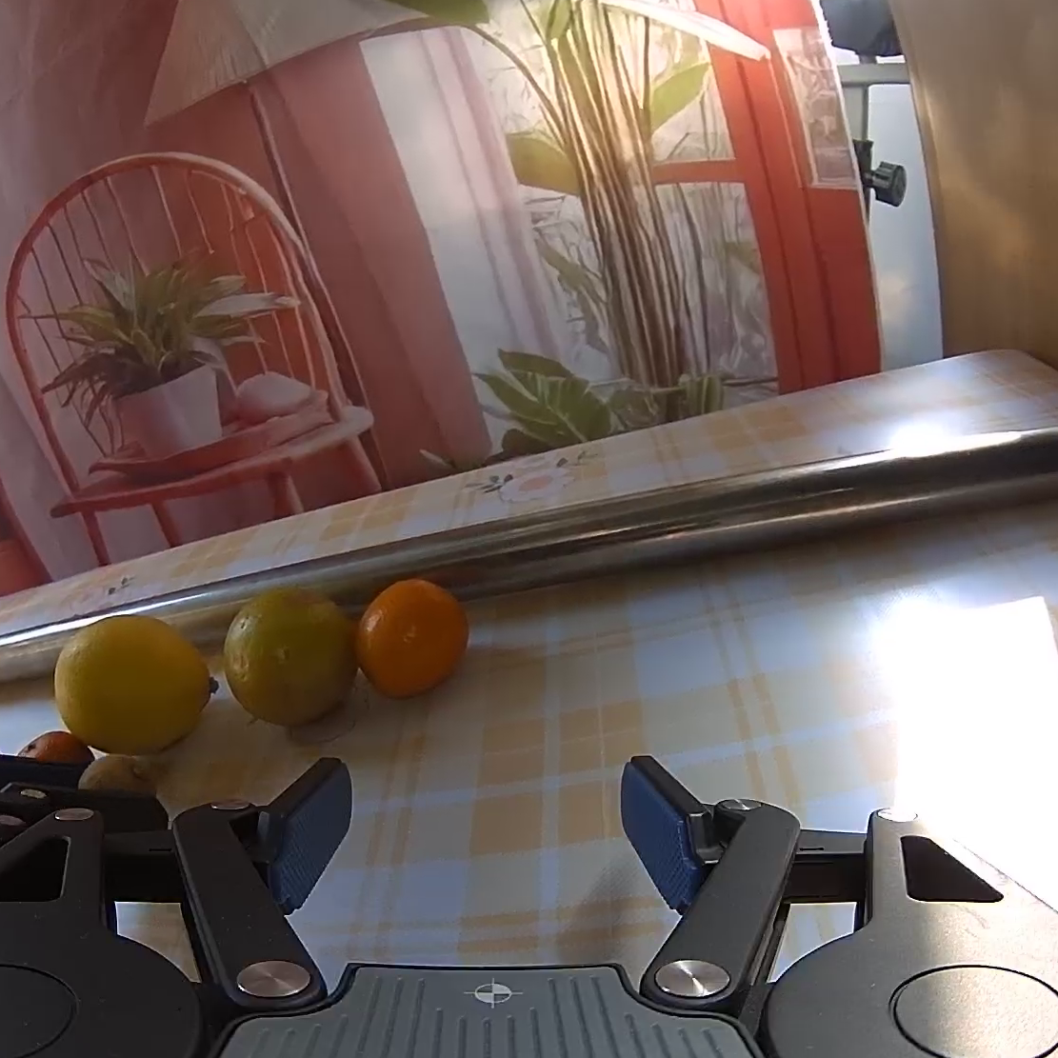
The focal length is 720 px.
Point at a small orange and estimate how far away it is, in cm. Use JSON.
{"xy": [413, 628], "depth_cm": 23.1}
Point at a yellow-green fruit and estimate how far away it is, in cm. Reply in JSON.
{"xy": [133, 684], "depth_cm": 23.5}
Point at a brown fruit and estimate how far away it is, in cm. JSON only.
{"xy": [53, 748], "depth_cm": 23.2}
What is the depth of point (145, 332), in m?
0.667
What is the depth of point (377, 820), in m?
0.203
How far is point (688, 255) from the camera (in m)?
0.549
